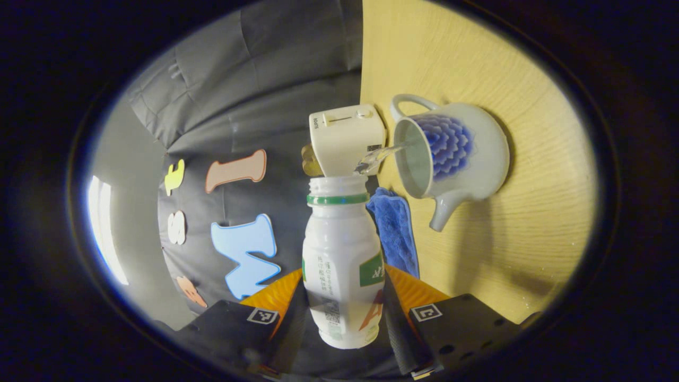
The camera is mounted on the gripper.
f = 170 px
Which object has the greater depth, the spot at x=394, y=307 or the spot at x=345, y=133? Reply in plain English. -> Probably the spot at x=345, y=133.
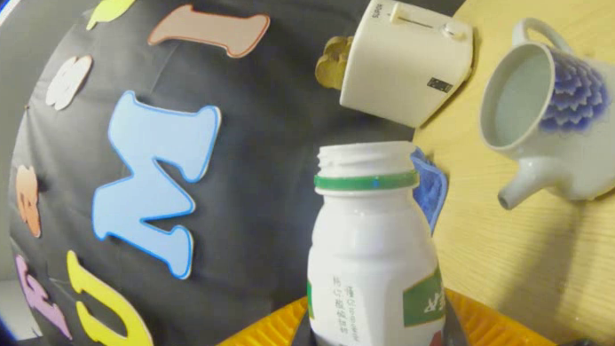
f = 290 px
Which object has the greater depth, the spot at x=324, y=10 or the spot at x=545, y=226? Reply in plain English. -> Probably the spot at x=324, y=10.
